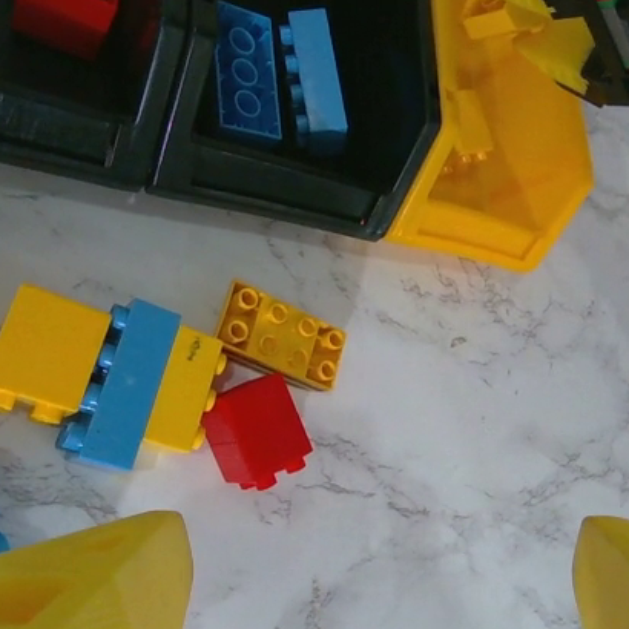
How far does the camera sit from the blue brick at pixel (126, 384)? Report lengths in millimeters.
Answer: 223 mm.
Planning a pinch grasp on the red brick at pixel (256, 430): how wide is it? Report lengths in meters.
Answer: 0.041 m.
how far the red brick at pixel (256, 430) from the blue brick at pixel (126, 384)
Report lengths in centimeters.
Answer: 5.5 cm.
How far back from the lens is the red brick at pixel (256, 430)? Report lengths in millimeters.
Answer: 251 mm.
